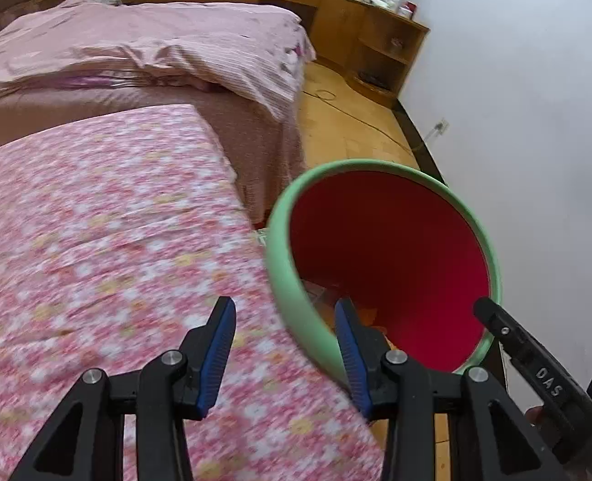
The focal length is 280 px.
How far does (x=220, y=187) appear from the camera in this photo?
24.6 cm

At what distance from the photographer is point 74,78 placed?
510 mm

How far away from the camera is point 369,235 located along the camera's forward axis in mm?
362

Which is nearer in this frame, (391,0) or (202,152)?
(202,152)

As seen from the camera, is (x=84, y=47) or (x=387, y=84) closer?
(x=84, y=47)

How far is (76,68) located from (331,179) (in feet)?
2.662

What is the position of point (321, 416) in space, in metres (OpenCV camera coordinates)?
(0.016, 0.108, 0.149)

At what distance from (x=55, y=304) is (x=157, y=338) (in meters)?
0.085

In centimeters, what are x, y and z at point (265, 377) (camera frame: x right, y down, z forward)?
(-1.8, 8.4, 15.8)

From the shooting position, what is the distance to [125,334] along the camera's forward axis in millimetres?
148

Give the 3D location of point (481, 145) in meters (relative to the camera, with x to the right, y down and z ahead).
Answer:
(0.855, -0.426, 1.033)

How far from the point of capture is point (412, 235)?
13.42 inches

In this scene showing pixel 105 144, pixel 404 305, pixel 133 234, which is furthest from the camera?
pixel 404 305

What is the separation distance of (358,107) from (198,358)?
85.27 inches

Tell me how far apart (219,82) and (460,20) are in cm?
167.1

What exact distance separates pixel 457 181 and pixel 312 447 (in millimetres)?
1389

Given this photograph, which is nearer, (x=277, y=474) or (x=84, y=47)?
(x=277, y=474)

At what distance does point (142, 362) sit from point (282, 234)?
131 millimetres

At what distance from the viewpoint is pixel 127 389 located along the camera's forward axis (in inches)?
2.52

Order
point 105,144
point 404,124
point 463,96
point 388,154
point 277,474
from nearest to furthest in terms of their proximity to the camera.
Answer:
point 277,474
point 105,144
point 463,96
point 388,154
point 404,124

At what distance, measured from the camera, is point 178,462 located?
4.2cm

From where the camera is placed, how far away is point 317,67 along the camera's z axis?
2.332 m

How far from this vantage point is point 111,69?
526mm
